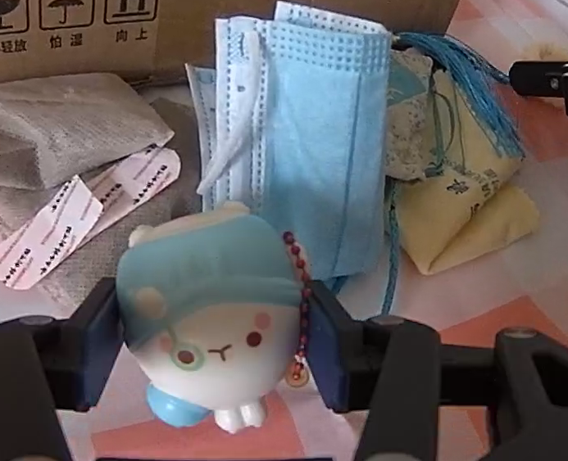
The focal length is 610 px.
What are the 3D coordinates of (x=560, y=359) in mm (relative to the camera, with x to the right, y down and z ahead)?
(44, 21, 89)

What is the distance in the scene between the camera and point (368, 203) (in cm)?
18.5

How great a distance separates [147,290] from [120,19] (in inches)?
5.07

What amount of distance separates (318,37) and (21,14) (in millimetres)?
111

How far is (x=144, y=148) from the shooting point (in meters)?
0.199

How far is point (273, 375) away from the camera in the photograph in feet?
0.445

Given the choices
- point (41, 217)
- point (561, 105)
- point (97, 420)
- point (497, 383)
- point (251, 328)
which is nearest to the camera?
point (497, 383)

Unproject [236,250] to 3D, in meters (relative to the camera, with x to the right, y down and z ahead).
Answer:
(-0.010, 0.004, 0.133)

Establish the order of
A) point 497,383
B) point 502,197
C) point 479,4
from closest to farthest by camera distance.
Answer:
1. point 497,383
2. point 502,197
3. point 479,4

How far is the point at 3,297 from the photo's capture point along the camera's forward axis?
0.176m

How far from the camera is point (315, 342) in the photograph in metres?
0.125

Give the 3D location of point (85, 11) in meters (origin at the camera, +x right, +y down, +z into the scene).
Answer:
(-0.072, -0.079, 0.205)

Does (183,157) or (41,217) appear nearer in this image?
(41,217)

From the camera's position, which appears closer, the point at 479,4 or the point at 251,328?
the point at 251,328

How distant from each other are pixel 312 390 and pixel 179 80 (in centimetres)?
14.2

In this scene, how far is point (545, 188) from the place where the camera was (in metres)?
0.270

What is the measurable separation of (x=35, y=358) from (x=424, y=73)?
21.6cm

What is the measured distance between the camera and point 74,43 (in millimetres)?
214

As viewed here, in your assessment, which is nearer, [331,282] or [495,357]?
[495,357]

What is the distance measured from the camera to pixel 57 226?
181 millimetres

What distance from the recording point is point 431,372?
87mm

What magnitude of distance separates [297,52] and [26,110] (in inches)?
3.49

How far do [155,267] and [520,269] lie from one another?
0.162 meters
